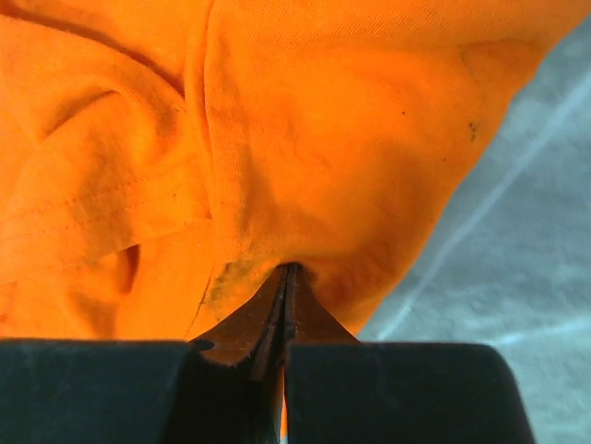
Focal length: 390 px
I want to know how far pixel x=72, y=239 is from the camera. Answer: It's roughly 15.0 cm from the lens.
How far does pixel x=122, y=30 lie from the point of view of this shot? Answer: Depth: 12.4 cm.
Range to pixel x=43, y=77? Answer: I'd say 12.8 cm.
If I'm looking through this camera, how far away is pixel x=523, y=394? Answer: Roughly 16.9 cm.
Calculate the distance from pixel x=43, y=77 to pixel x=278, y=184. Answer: 8.5 cm or so.
